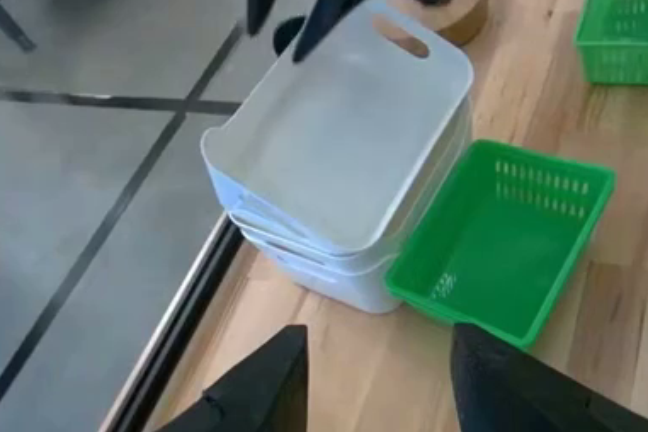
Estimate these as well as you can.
Q: I need to line up with the white basket near 315,157. How far sideways in centimetres?
A: 2.8 centimeters left
Q: How far should I advance the hand so its fingertips are level with the white basket near 315,157 in centimetres?
A: 34.4 centimeters
